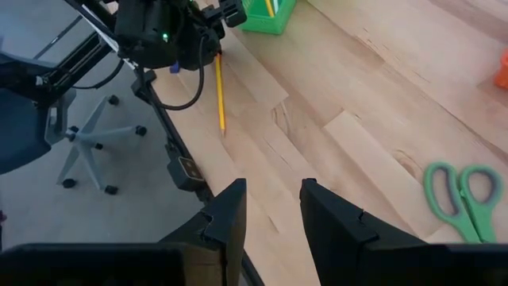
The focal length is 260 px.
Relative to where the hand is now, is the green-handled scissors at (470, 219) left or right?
Right
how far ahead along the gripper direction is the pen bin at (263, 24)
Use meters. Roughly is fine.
0.39 meters
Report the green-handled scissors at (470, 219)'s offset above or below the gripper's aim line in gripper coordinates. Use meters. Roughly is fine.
0.12 meters down
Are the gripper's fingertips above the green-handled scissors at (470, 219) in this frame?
Yes
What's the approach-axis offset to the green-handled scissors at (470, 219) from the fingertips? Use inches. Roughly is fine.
6 inches
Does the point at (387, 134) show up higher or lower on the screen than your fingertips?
Higher
